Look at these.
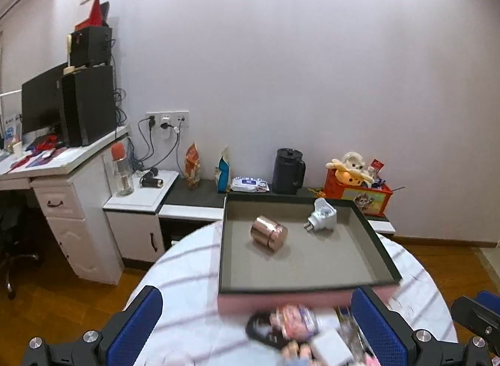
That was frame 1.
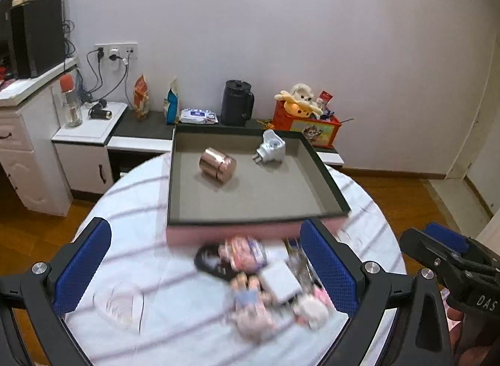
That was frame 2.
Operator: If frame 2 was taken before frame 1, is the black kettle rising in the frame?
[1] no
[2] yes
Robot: 1
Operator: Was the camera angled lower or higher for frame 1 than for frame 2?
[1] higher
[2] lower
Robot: 1
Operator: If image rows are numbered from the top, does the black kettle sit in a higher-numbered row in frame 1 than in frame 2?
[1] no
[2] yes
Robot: 2
